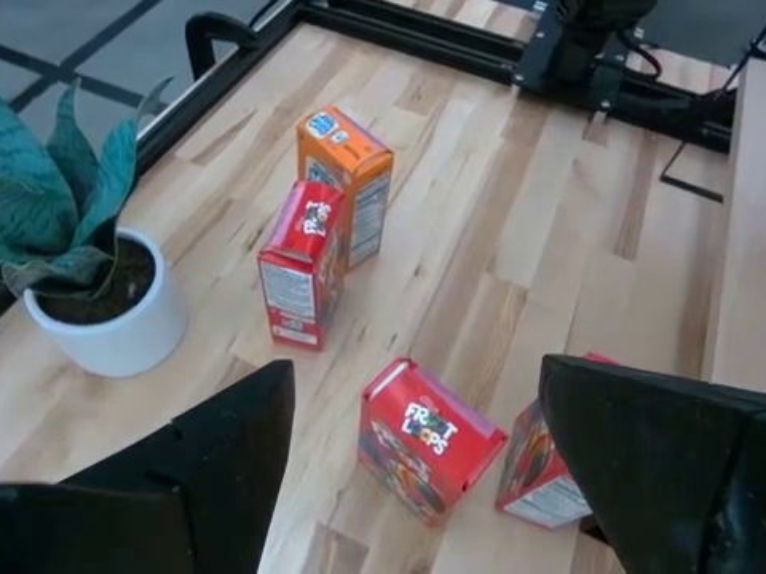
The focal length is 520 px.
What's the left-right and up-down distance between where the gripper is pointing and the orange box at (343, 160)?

30 mm to the left and 16 mm up

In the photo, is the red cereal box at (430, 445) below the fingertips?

yes

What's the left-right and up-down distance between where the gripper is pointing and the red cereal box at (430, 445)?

22 mm to the right and 117 mm down

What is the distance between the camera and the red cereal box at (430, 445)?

277 mm

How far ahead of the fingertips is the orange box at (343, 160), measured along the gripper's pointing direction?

304 mm

